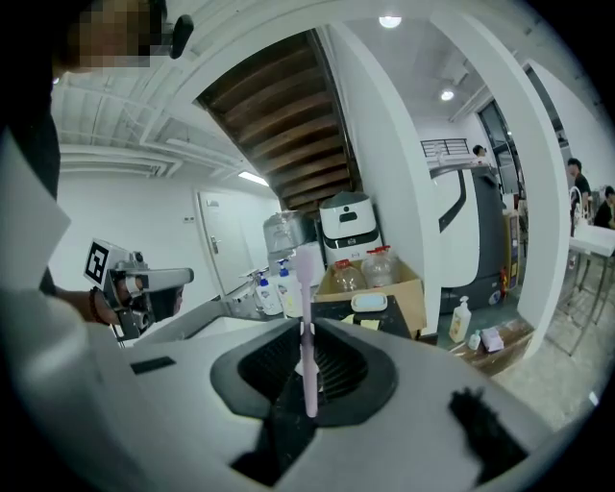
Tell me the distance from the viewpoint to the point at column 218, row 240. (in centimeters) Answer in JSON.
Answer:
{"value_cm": 250.0}
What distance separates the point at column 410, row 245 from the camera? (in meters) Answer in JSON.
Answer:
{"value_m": 0.711}
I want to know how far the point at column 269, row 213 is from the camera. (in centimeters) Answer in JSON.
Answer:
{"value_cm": 432.1}
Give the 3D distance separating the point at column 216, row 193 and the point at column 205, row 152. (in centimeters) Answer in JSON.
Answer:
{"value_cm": 104.2}
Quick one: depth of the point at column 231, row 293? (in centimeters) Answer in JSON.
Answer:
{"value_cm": 253.4}
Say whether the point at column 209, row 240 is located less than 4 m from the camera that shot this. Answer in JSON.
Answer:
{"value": true}
